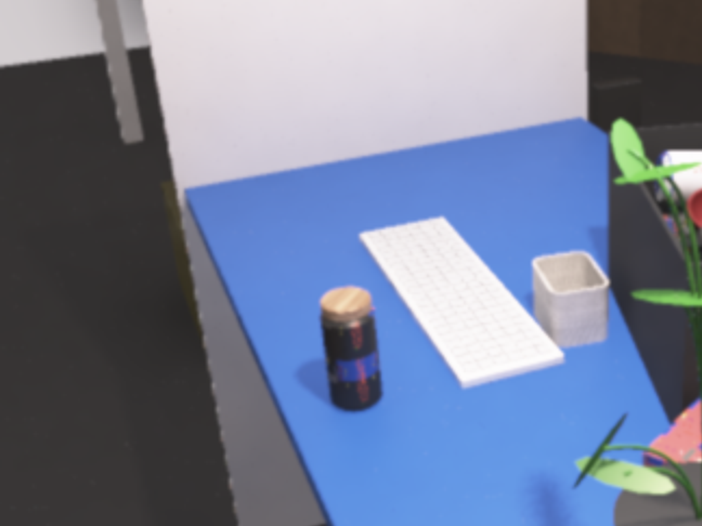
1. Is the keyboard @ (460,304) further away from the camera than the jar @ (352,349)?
Yes
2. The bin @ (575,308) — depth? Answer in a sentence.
The distance from the camera to the bin @ (575,308) is 1.37 meters.
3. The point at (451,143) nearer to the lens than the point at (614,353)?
No
